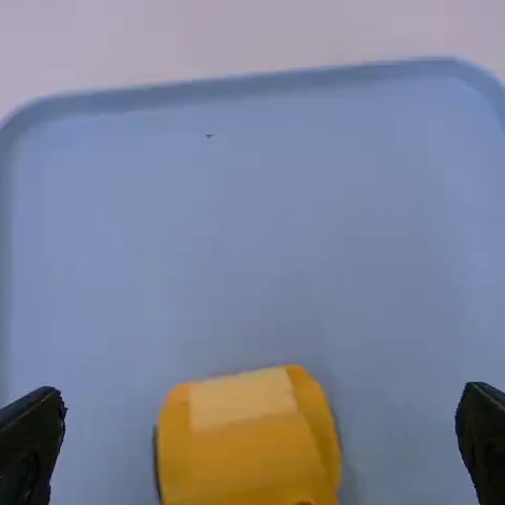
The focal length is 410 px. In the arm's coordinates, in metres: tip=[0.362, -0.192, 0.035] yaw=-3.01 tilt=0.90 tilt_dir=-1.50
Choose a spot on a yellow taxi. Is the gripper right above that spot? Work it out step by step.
Yellow taxi: pixel (250, 452)
Spot straight below the gripper: (256, 421)
Error right in the image ≈ -0.001 m
Error up in the image ≈ -0.009 m
Image right, in the arm's axes = (cos(yaw), sin(yaw)) = (cos(-3.01), sin(-3.01)) = (-0.991, -0.131)
Image up, in the arm's axes = (-sin(yaw), cos(yaw)) = (0.131, -0.991)
Move = error right × image right + error up × image up = -0.001 × (-0.991, -0.131) + (-0.009) × (0.131, -0.991) = (0.000, 0.009) m
Target = tip + move = (0.362, -0.192) + (0.000, 0.009) = (0.362, -0.183) m
Distance to move = √(0.000² + 0.009²) = 0.009 m
Lined up (within 0.02 m)? 0.009 < 0.02, so yes
